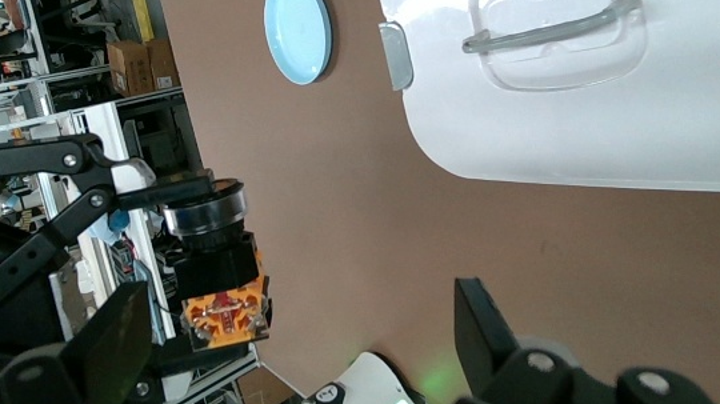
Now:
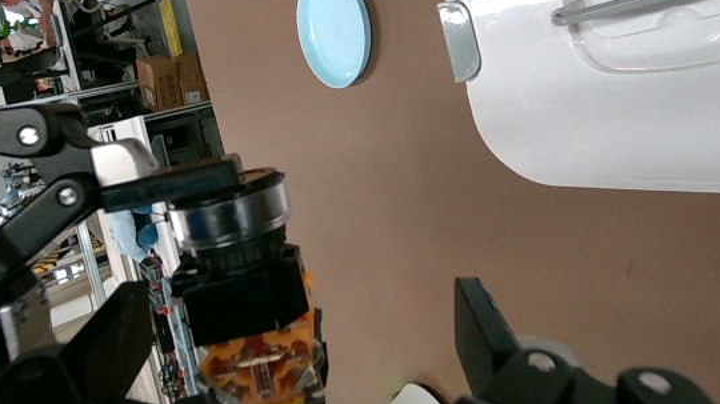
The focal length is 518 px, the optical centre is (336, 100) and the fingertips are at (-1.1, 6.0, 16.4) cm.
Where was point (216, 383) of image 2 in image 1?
[195, 324]
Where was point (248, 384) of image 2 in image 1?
[217, 324]
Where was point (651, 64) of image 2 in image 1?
[536, 84]
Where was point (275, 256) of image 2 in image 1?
[236, 240]
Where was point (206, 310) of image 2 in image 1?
[189, 276]
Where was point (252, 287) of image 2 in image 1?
[220, 260]
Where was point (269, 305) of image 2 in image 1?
[232, 273]
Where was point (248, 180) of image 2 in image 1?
[218, 189]
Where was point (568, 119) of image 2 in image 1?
[479, 125]
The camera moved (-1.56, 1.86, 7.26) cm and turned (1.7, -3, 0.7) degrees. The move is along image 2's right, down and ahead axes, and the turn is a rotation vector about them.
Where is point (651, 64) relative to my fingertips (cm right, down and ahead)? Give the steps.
In image 1: (536, 84)
Lens distortion: small
With the camera's turn undone = (536, 84) rotated by (-1.7, 3, -0.7) degrees = (568, 97)
Parallax in x = 568 - 651 = -83 px
Pixels from centre = 568 - 336 = 232 px
Depth = (focal length * move right - pixels from centre * move ahead) / parallax = (518 * (-1.56) - 232 * 7.26) / (-83) = (-808.08 - 1684.32) / (-83) = -2492.4 / (-83) = 30.0 cm
Right of the camera ≈ 18.4 cm
Down from the camera ≈ -2.1 cm
From the fingertips = (right, down, depth) - fingertips = (18.4, -2.1, 30.0) - (-1.1, 6.0, 16.4) = (19.5, -8.1, 13.6) cm
Would closing now pinch that exact spot? no
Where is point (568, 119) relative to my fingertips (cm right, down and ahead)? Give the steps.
In image 1: (479, 125)
Lens distortion: small
With the camera's turn undone = (479, 125) rotated by (-1.7, 3, -0.7) degrees = (509, 139)
Parallax in x = 509 - 568 = -59 px
Pixels from centre = 509 - 336 = 173 px
Depth = (focal length * move right - pixels from centre * move ahead) / parallax = (518 * (-1.56) - 173 * 7.26) / (-59) = (-808.08 - 1255.98) / (-59) = -2064.06 / (-59) = 35.0 cm
Right of the camera = (x - centre x) * depth / focal length = (568 - 336) * 35.0 / 518 = 15.7 cm
Down from the camera = (y - centre y) * depth / focal length = (119 - 100) * 35.0 / 518 = 1.3 cm
From the fingertips = (right, down, depth) - fingertips = (15.7, 1.3, 35.0) - (-1.1, 6.0, 16.4) = (16.8, -4.7, 18.6) cm
Would closing now pinch that exact spot? no
